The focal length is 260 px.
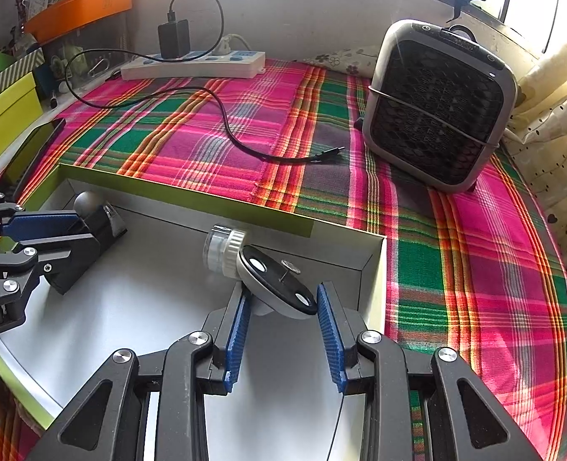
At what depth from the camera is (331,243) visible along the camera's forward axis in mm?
133

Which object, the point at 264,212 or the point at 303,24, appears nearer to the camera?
the point at 264,212

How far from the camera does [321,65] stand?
369 millimetres

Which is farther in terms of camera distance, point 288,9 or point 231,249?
point 288,9

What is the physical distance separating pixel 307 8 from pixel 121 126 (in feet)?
1.225

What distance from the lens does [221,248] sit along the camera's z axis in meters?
0.121

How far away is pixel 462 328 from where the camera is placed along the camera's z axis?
4.93 inches

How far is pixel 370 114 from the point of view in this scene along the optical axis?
19.2cm

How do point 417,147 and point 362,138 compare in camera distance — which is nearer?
point 417,147

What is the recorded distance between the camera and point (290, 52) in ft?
1.319

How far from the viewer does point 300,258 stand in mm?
148

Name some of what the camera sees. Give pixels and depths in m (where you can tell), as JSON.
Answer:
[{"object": "clear-and-white cap", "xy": [223, 251]}, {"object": "grey desk fan", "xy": [438, 106], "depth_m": 0.150}, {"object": "grey-and-black round adapter", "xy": [277, 284], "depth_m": 0.106}]

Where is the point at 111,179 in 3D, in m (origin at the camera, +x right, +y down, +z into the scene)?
(-0.111, -0.033, 0.138)

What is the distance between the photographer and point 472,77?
4.66 inches

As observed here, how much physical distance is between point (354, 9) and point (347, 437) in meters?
0.539

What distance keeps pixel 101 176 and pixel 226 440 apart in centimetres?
17.1

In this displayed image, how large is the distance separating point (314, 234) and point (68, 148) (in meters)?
0.293

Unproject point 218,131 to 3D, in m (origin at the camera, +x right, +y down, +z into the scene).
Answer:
(-0.061, -0.093, 0.225)
